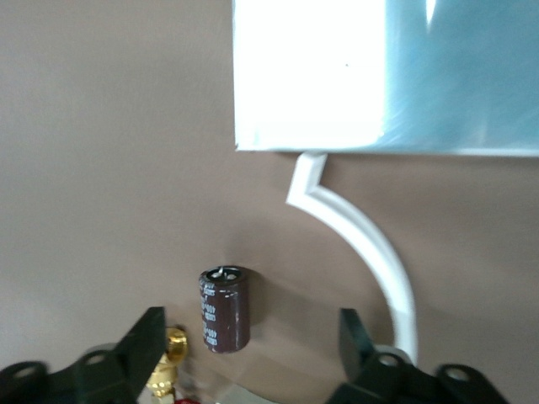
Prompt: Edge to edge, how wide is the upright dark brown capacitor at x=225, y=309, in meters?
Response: 0.028 meters

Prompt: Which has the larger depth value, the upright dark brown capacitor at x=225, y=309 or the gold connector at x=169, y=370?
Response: the gold connector

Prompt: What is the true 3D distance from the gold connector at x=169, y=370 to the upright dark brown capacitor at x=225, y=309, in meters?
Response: 0.086 meters

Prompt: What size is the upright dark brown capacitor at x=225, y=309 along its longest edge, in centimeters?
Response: 5.0 centimeters

